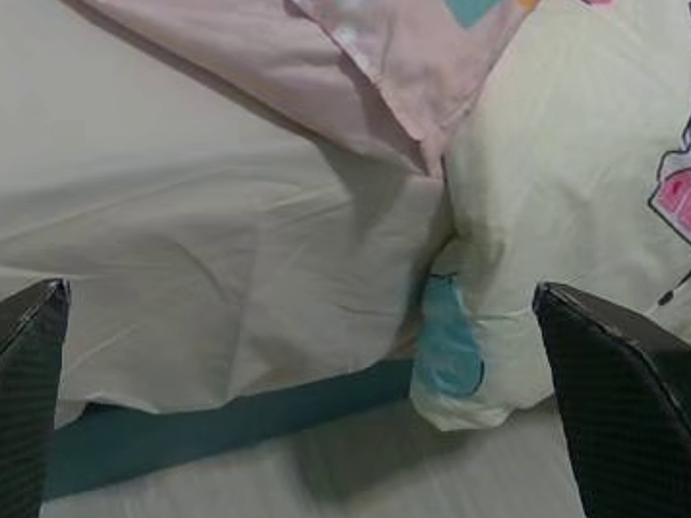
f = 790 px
deeper object, point (442, 130) vs point (475, 252) - Point (475, 252).
distance camera to point (306, 327) - 54.3 cm.
measured distance point (306, 327) to point (300, 480) - 33.6 cm.
Distance (point (161, 387), point (227, 136)) - 19.8 cm.
range to point (517, 337) - 54.6 cm.
point (300, 480) distance from viewpoint - 82.4 cm.
